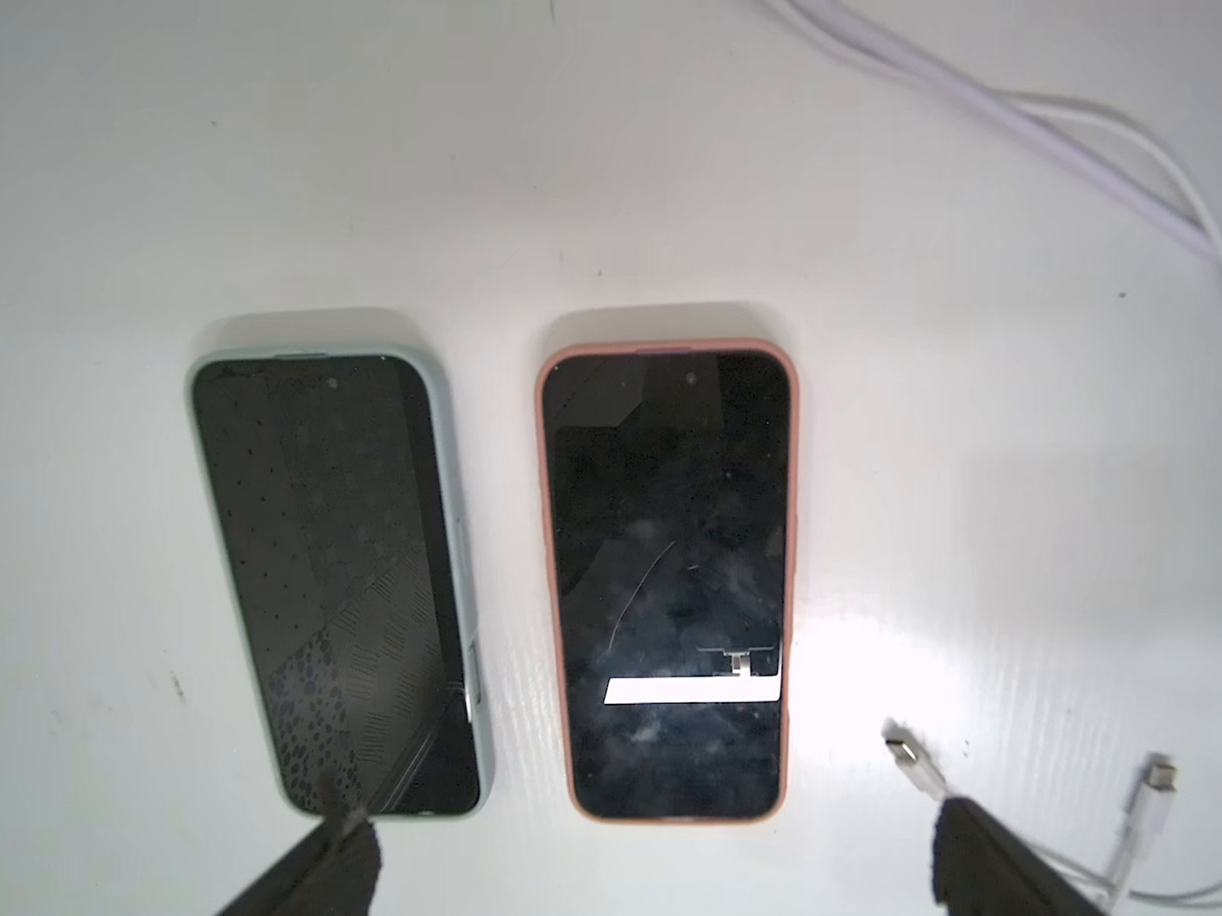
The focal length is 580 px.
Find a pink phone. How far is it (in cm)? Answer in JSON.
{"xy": [667, 583], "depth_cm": 17.1}
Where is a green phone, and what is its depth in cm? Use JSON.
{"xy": [335, 583], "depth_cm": 17.9}
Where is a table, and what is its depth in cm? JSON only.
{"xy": [1004, 449], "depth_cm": 15.5}
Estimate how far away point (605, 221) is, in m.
0.15
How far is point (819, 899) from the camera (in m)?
0.20
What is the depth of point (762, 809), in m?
0.19
